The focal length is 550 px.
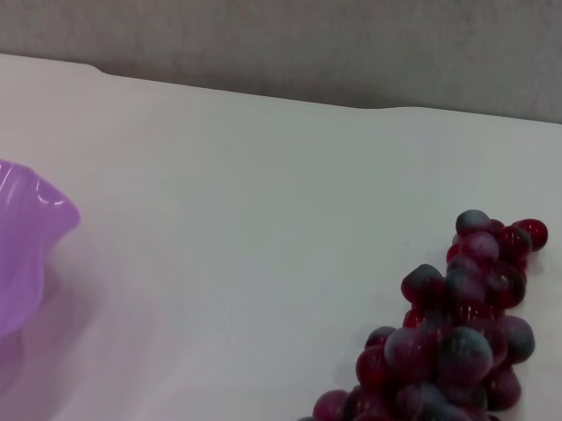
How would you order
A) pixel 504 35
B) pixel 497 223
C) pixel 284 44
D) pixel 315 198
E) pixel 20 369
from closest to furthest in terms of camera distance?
1. pixel 20 369
2. pixel 497 223
3. pixel 315 198
4. pixel 504 35
5. pixel 284 44

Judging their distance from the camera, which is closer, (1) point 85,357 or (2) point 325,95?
(1) point 85,357

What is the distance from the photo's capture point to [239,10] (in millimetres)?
567

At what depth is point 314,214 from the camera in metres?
0.38

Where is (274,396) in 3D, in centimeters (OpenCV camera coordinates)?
(-0.3, 8.4, 25.0)

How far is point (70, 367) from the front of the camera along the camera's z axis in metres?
0.27

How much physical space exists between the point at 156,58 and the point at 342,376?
49.2 cm

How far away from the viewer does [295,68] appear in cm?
57.5

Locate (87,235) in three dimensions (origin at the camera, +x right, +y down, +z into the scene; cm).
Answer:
(-12.6, 1.6, 36.3)

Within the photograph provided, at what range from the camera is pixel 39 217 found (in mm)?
286

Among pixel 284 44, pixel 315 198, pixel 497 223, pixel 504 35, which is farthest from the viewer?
pixel 284 44

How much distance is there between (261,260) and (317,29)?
11.72 inches

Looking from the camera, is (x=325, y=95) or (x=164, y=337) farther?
(x=325, y=95)

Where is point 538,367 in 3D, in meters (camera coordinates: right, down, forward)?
(0.123, 0.075, 0.263)

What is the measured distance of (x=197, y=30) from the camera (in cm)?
59.9

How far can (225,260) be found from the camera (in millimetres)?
338

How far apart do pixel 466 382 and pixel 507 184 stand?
245mm

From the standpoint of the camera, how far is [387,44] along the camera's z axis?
0.52m

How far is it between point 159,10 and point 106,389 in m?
0.47

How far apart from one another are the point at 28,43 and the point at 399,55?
48.2cm

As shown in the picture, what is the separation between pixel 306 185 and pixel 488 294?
178 mm

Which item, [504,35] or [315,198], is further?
[504,35]

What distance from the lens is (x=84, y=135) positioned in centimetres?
49.9
